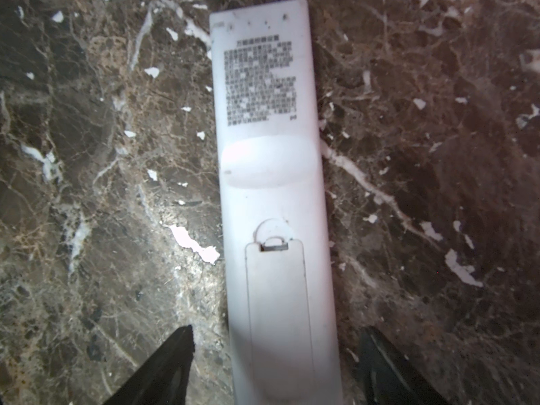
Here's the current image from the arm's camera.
The spot at column 72, row 60 is at a depth of 13.9 centimeters.
From where the picture was taken, the spot at column 285, row 348 is about 9.4 centimeters away.
The spot at column 163, row 106 is at a depth of 13.0 centimeters.
Looking through the camera, the spot at column 499, row 198 is about 10.8 centimeters away.
The camera's distance to the spot at column 125, row 322 comes out to 12.4 centimeters.
